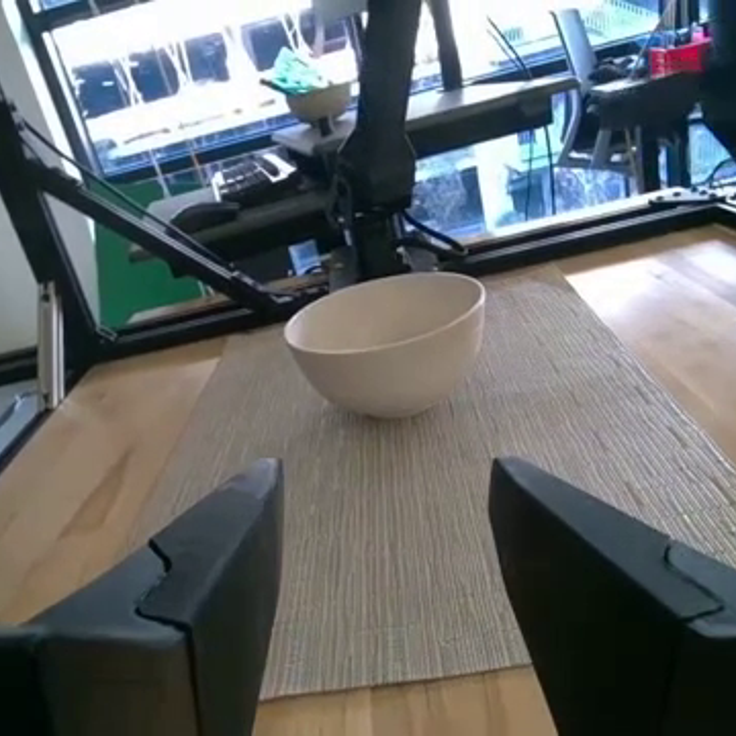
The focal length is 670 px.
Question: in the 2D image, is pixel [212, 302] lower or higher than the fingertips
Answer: higher

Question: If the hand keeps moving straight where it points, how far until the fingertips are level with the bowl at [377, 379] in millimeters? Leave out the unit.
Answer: 318

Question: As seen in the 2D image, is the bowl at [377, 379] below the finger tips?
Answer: no

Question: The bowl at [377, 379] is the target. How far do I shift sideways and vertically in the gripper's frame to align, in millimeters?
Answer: 20 right; 106 down

